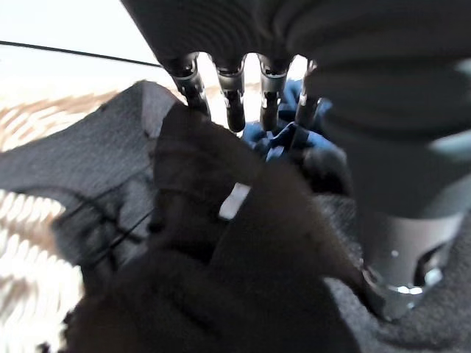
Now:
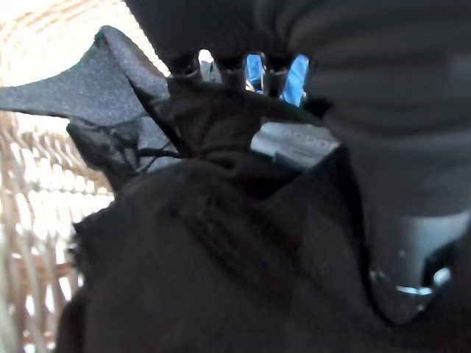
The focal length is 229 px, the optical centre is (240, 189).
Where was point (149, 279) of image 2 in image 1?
out of view
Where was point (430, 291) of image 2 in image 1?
moved
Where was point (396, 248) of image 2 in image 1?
on the gripper
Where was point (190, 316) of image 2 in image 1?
out of view
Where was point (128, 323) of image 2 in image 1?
out of view
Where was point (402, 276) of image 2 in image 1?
on the gripper
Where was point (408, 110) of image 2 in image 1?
on the gripper
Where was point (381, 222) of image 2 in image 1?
on the gripper
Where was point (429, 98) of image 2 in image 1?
on the gripper
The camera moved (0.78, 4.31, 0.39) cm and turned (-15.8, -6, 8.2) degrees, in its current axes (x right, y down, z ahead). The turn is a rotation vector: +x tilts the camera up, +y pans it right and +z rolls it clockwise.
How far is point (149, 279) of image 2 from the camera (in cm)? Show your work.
Same point in image 1: out of view, so can't triangulate
Depth ≈ 8.0 cm
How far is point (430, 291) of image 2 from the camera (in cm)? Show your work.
Same point in image 1: it moved, so can't triangulate
Depth ≈ 7.2 cm
